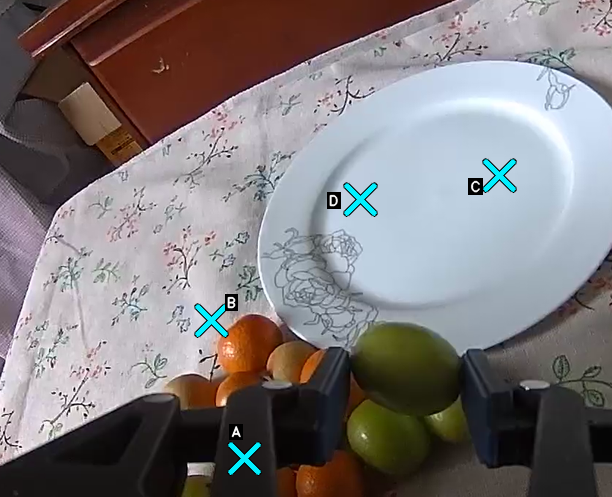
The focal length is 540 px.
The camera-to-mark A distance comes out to 7.5 cm.
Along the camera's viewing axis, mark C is 27.1 cm out.
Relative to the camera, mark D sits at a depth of 31.1 cm.
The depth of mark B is 31.4 cm.
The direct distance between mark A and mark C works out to 23.5 cm.
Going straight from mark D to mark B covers 11.1 cm.
